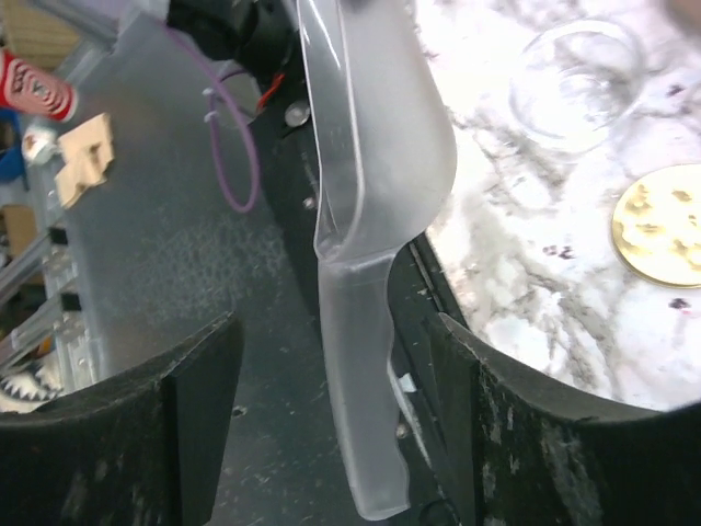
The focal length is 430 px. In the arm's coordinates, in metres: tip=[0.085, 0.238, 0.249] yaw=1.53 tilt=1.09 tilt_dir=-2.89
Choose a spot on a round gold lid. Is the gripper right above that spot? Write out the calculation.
Round gold lid: pixel (655, 225)
Spot straight below the gripper: (486, 324)
Offset right in the image ≈ 0.122 m
Offset up in the image ≈ 0.066 m
Image right, in the arm's axes = (cos(yaw), sin(yaw)) = (cos(1.53), sin(1.53)) = (0.041, 0.999)
Image up, in the arm's axes = (-sin(yaw), cos(yaw)) = (-0.999, 0.041)
Move = offset right × image right + offset up × image up = 0.122 × (0.041, 0.999) + 0.066 × (-0.999, 0.041) = (-0.061, 0.125) m
Target = tip + move = (0.085, 0.238) + (-0.061, 0.125) = (0.024, 0.363) m
Distance to move = √((-0.061)² + 0.125²) = 0.139 m
Lined up (within 0.02 m)? 0.139 ≥ 0.02, so no
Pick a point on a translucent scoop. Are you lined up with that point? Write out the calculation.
Translucent scoop: pixel (386, 141)
Spot straight below the gripper: (486, 324)
Offset right in the image ≈ 0.034 m (as if seen from straight overhead; perspective puts the point's pixel left of the landing spot)
Offset up in the image ≈ 0.046 m
Image right, in the arm's axes = (cos(yaw), sin(yaw)) = (cos(1.53), sin(1.53)) = (0.041, 0.999)
Image up, in the arm's axes = (-sin(yaw), cos(yaw)) = (-0.999, 0.041)
Move = offset right × image right + offset up × image up = 0.034 × (0.041, 0.999) + 0.046 × (-0.999, 0.041) = (-0.045, 0.036) m
Target = tip + move = (0.085, 0.238) + (-0.045, 0.036) = (0.040, 0.274) m
Distance to move = √((-0.045)² + 0.036²) = 0.058 m
Lined up (within 0.02 m)? 0.058 ≥ 0.02, so no
